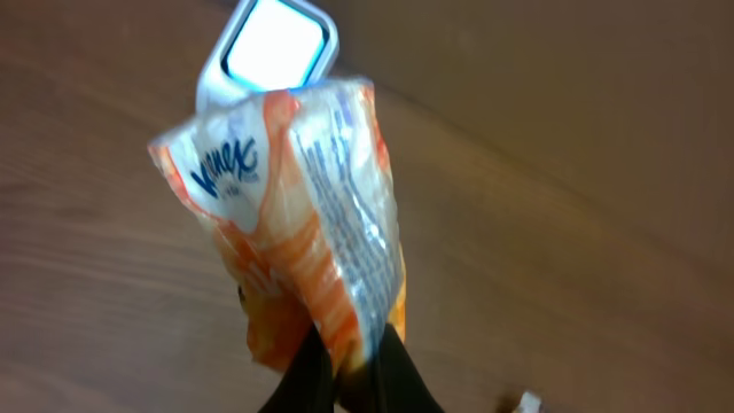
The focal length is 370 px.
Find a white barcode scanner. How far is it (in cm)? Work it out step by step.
Location: (276, 49)
Opposite edges: (209, 58), (335, 27)
Size in the image = √((335 - 209)² + (58 - 27)²) = 130 px
Real size ≈ 11.3 cm
Distance = focal length × real size / size in the image = 370 × 11.3 / 130 = 32.2 cm
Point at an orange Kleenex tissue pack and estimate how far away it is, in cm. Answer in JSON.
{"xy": [273, 164], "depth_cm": 7.3}
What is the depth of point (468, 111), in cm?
46.9
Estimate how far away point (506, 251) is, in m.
0.430
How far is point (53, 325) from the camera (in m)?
0.279
